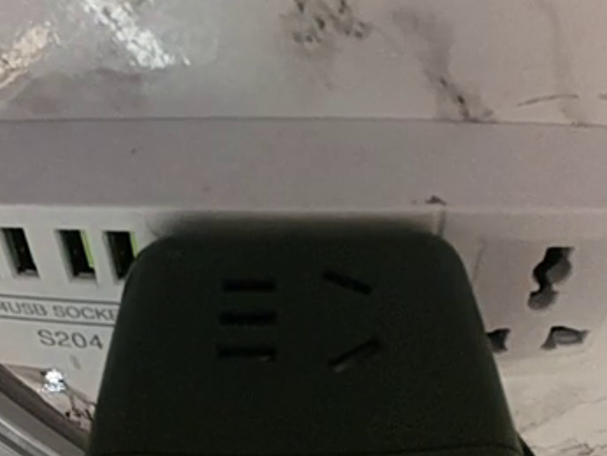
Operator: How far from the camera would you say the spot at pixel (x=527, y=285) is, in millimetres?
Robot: 111 millimetres
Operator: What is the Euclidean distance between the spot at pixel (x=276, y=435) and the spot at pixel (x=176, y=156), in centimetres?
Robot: 6.0 centimetres
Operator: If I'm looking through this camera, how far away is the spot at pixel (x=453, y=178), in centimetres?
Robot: 10.7 centimetres
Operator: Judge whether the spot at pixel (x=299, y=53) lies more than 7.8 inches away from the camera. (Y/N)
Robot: N
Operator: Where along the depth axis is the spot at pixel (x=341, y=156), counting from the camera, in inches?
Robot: 4.4 inches
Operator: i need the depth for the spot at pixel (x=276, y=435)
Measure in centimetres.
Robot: 6.9 centimetres
